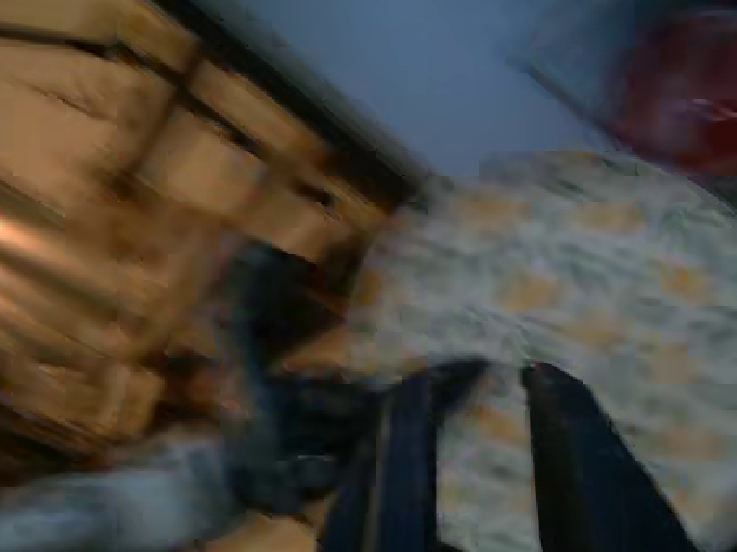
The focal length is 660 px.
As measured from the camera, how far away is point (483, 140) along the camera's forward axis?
1.241 ft

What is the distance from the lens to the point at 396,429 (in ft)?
0.284

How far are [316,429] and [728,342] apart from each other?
0.588 feet

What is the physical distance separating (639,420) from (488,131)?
0.198 m

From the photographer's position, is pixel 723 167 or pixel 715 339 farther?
pixel 723 167

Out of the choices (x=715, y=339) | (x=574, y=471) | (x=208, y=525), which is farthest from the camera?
(x=208, y=525)

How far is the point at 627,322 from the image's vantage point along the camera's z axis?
0.254m

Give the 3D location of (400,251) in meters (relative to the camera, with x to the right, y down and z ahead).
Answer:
(0.015, -0.011, 0.294)

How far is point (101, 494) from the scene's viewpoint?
13.64 inches

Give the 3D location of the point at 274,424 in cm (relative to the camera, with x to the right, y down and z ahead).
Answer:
(-4.2, 6.7, 29.9)

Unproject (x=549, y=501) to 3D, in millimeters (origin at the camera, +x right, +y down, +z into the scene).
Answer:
(23, 28, 80)

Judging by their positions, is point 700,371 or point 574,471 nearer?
point 574,471

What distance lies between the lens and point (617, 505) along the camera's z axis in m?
0.071

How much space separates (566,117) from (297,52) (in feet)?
0.626

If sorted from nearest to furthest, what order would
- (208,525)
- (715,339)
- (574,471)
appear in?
(574,471), (715,339), (208,525)

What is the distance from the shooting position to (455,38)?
392mm

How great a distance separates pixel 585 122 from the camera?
43.1 centimetres

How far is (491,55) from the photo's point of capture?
1.325 ft

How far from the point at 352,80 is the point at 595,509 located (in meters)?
0.304

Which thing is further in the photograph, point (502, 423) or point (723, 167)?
point (723, 167)

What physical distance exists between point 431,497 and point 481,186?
21.3 centimetres

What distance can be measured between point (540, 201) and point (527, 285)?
3.5cm

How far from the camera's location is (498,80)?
1.317ft
